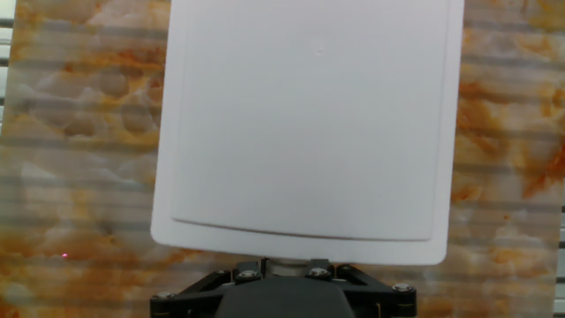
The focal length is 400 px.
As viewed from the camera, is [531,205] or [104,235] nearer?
[104,235]

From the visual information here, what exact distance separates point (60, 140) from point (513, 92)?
1.603 ft

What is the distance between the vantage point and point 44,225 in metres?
0.404

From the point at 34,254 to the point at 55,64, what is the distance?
0.637 ft

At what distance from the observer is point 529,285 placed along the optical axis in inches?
17.54

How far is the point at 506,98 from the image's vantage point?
17.62 inches

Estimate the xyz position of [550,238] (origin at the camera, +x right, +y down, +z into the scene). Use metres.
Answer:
(0.297, 0.082, 0.449)

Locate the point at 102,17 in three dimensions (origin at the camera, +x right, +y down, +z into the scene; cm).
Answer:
(-18.9, -15.2, 41.2)

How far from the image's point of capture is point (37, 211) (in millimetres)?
404

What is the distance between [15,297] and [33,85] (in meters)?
0.214

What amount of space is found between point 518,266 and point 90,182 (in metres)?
0.469

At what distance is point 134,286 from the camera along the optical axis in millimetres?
410

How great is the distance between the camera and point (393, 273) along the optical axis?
0.432 m

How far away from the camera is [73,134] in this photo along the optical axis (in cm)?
40.8

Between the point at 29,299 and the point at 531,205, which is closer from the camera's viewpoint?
the point at 29,299

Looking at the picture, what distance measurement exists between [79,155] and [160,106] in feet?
0.309

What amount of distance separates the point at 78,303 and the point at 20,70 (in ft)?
0.798

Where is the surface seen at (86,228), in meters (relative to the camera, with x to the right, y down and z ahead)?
(-0.202, 0.065, 0.407)

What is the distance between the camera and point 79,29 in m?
0.410

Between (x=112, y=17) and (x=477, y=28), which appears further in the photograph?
(x=477, y=28)

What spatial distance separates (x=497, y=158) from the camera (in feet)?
1.461
